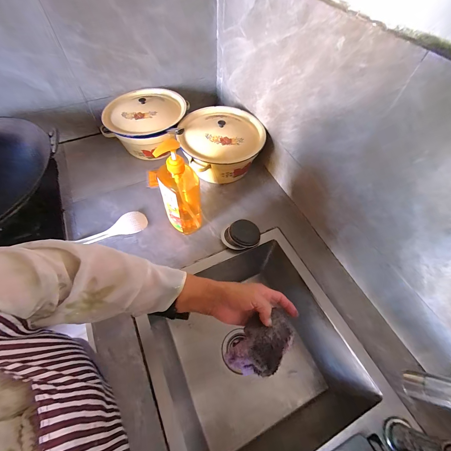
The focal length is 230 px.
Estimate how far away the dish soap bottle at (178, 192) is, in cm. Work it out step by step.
Endpoints: (155, 148), (199, 227)
Real size ≈ 20.7 cm
Size in the image = √((199 − 155)² + (227 − 148)²) = 90 px
Distance from the camera = focal length × real size ÷ size in the image = 230 × 20.7 ÷ 90 = 52.9 cm
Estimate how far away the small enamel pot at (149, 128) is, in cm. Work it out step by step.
Endpoints: (175, 91), (131, 155)
Real size ≈ 24.2 cm
Size in the image = √((175 − 131)² + (155 − 91)²) = 78 px
Distance from the camera = focal length × real size ÷ size in the image = 230 × 24.2 ÷ 78 = 71.4 cm
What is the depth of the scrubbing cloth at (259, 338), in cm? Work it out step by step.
Endpoints: (282, 309), (235, 372)
Real size ≈ 12.6 cm
Size in the image = √((282 − 235)² + (372 − 309)²) = 79 px
Distance from the camera = focal length × real size ÷ size in the image = 230 × 12.6 ÷ 79 = 36.7 cm
